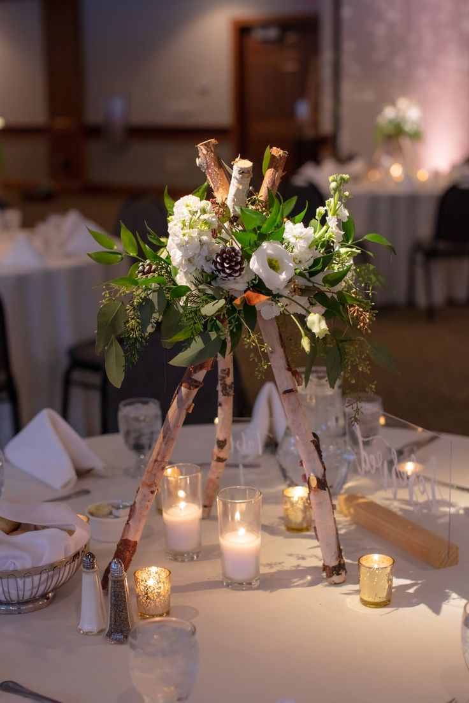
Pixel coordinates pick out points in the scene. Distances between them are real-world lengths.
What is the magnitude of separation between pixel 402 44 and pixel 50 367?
699 centimetres

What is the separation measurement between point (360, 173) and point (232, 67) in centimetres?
388

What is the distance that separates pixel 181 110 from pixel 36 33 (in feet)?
7.94

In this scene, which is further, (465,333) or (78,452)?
(465,333)

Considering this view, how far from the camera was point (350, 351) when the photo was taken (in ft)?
4.42

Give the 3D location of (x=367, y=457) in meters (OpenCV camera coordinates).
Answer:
(0.25, 0.20, 1.61)

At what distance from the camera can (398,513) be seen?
1.60 m

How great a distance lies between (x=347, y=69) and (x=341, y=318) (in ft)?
30.1

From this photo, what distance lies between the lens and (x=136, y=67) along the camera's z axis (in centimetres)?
1178

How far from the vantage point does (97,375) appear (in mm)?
3990

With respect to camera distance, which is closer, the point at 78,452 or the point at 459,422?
the point at 78,452

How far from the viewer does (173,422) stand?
1348mm

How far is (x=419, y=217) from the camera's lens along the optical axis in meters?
7.19

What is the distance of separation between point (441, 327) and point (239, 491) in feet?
17.9

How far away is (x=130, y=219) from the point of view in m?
4.99

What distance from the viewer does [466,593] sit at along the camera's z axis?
1.33 metres

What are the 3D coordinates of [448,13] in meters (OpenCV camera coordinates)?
(2.25, -3.56, 9.09)

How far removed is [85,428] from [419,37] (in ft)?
22.9

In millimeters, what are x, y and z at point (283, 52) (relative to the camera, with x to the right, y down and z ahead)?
(621, -3761, 10867)

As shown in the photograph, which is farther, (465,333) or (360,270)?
(465,333)

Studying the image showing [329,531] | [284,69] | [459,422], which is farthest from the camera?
[284,69]

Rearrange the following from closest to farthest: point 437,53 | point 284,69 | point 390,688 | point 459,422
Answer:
1. point 390,688
2. point 459,422
3. point 437,53
4. point 284,69

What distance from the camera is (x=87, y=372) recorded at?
410cm
